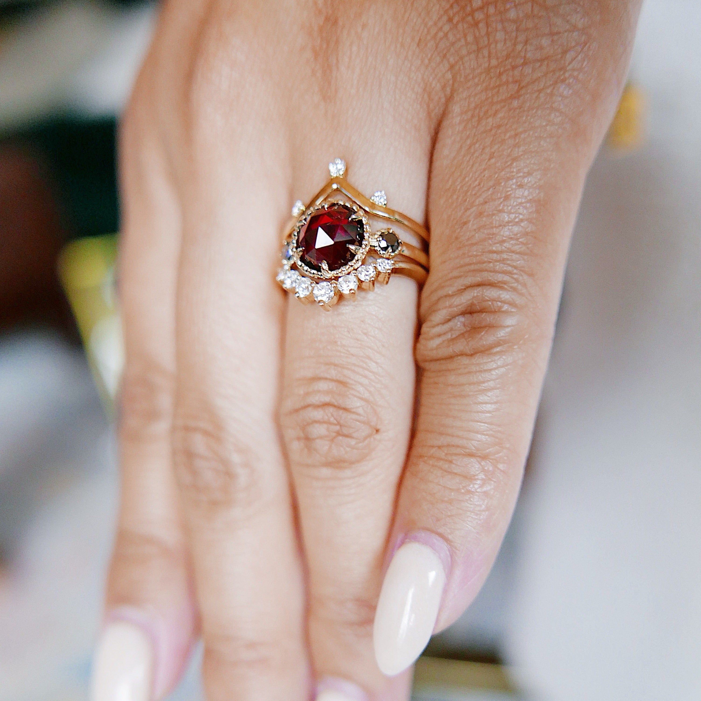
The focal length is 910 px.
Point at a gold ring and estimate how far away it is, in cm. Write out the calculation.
Location: (348, 244)
Edge pixels: (281, 254), (427, 233)
Apparent size = √((427 − 281)² + (254 − 233)²) = 148 px
Real size ≈ 1.9 cm
Depth = focal length × real size ÷ apparent size = 910 × 1.9 ÷ 148 = 11.7 cm
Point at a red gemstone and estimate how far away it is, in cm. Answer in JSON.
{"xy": [330, 237], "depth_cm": 11.6}
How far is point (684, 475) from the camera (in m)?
0.124
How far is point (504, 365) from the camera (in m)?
0.110
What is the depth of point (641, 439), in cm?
13.1
